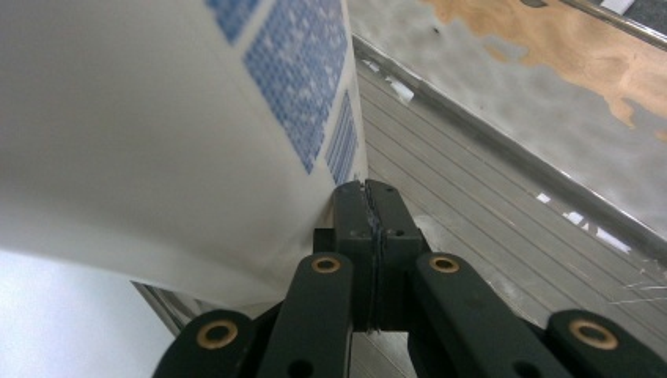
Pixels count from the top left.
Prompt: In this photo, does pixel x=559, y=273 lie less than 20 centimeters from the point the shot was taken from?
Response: Yep

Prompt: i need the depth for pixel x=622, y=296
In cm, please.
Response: About 14.3 centimeters

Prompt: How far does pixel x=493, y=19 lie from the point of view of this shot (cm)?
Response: About 13.5 centimeters

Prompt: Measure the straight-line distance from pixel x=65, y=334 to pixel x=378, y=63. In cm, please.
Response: About 20.6 centimeters

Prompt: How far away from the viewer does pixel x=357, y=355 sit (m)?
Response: About 0.141 meters

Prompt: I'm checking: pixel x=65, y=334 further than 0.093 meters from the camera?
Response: Yep

